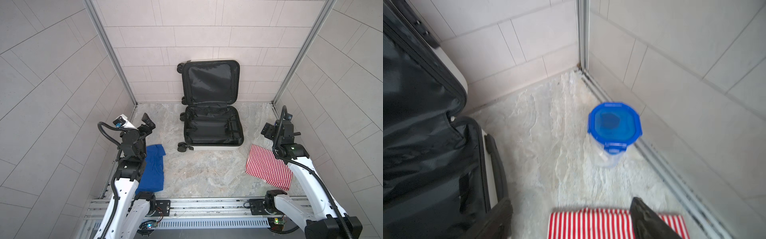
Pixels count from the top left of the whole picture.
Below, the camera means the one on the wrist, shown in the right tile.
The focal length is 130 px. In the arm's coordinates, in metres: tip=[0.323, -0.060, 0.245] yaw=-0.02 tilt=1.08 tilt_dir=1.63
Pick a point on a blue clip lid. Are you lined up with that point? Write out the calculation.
Blue clip lid: pixel (614, 126)
Spot straight below the gripper: (581, 221)
Gap right in the image ≈ 0.073 m
Gap up in the image ≈ 0.127 m
Image right, in the arm's axes = (cos(yaw), sin(yaw)) = (cos(-0.02), sin(-0.02)) = (1.000, -0.020)
Image up, in the arm's axes = (-sin(yaw), cos(yaw)) = (0.020, 1.000)
Move = gap right · image right + gap up · image up = 0.073 · (1.000, -0.020) + 0.127 · (0.020, 1.000) = (0.076, 0.126) m
Target = tip + move = (0.323, -0.060) + (0.076, 0.126) = (0.399, 0.066) m
Length of the move = √(0.076² + 0.126²) = 0.147 m
Lined up (within 0.02 m)? 0.147 ≥ 0.02, so no
